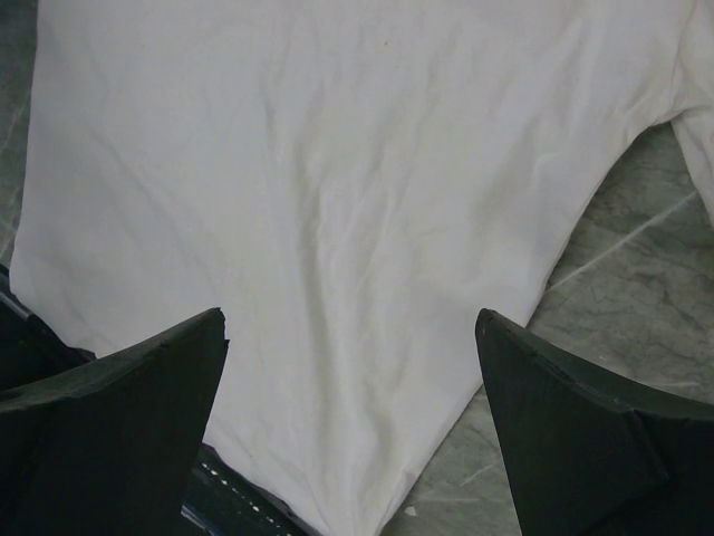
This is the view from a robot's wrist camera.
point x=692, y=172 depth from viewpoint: 20.4 centimeters
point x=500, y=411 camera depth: 12.3 centimeters
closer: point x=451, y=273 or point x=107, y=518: point x=107, y=518
